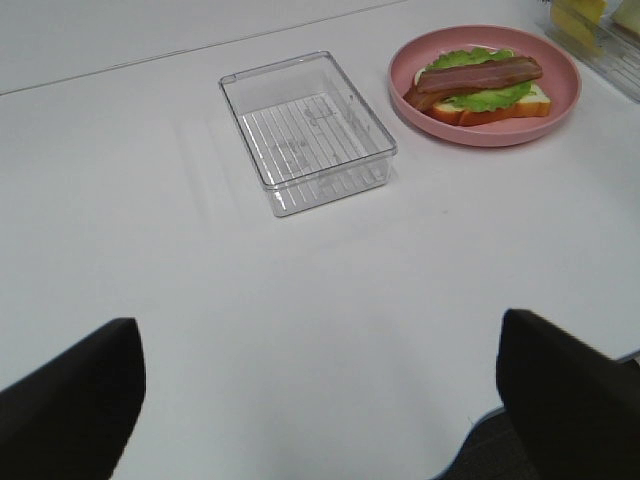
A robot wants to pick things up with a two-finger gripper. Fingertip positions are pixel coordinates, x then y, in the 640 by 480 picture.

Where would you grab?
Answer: [[221, 154], [266, 143]]

